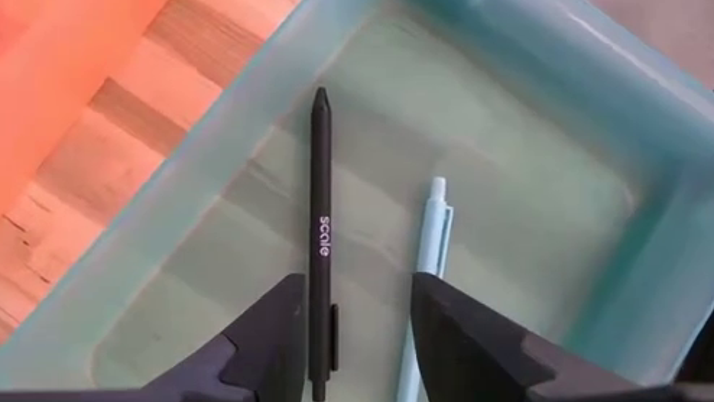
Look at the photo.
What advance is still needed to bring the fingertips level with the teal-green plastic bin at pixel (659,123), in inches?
4.5 inches

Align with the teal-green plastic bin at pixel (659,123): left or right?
right

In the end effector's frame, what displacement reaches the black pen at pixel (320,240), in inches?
0.4 inches to the left, then 1.3 inches down, then 4.2 inches forward

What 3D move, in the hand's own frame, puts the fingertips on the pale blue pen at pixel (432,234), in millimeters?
43 millimeters to the right, then 33 millimeters down, then 110 millimeters forward

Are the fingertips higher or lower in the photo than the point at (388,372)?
higher

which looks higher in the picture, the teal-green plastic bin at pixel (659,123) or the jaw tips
the teal-green plastic bin at pixel (659,123)

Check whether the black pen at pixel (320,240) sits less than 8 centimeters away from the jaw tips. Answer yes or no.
no

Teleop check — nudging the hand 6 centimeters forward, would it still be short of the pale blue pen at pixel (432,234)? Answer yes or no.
yes

